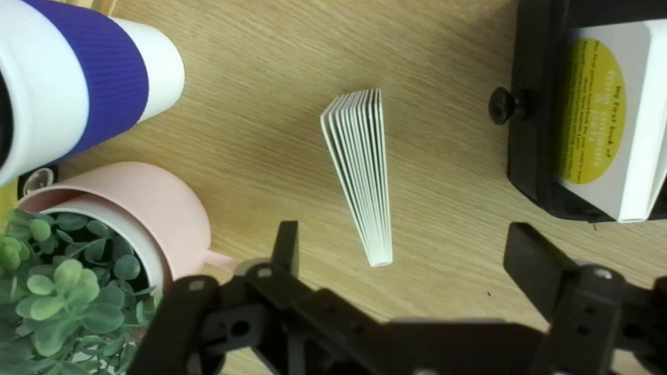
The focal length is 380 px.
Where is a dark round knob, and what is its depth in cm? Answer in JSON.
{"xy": [506, 103], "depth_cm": 23.7}
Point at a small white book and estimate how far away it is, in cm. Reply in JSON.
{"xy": [612, 108], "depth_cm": 18.3}
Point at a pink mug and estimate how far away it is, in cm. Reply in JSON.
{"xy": [142, 188], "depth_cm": 27.4}
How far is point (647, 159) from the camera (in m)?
0.18
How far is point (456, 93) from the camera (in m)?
0.28
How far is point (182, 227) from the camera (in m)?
0.28
